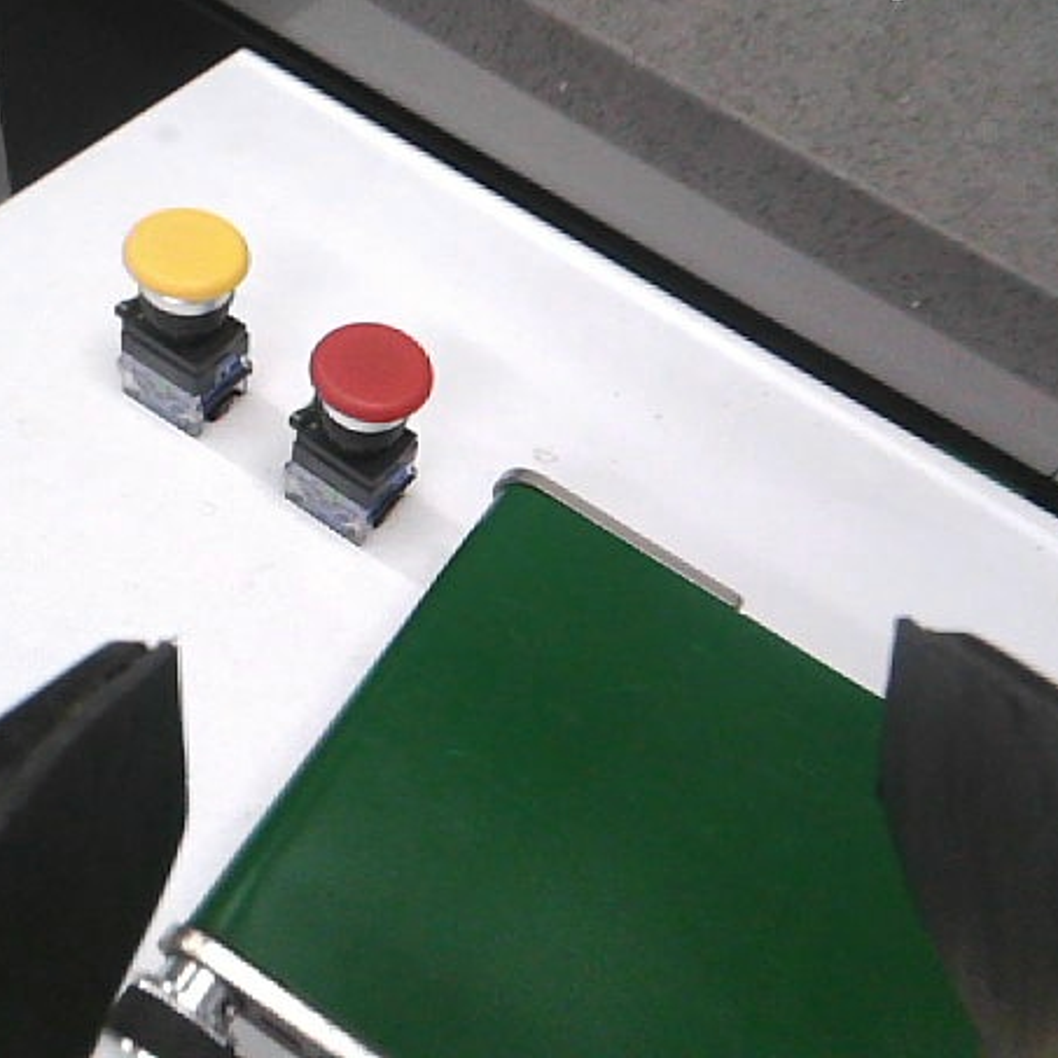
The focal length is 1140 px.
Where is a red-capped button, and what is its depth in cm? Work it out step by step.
Position in the image: (370, 370)
Edge pixels: (311, 372), (430, 372)
Size in pixels = 430 - 311 = 119 px
Actual size: about 3.6 cm
Distance from the camera = focal length * actual size / size in pixels = 1140 * 3.6 / 119 = 34.5 cm
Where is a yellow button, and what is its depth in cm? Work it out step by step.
Position in the image: (183, 253)
Edge pixels: (124, 254), (248, 254)
Size in pixels = 248 - 124 = 124 px
Actual size: about 3.7 cm
Distance from the camera = focal length * actual size / size in pixels = 1140 * 3.7 / 124 = 34.0 cm
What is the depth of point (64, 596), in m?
0.362
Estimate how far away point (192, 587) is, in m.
0.374
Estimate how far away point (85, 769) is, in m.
0.089
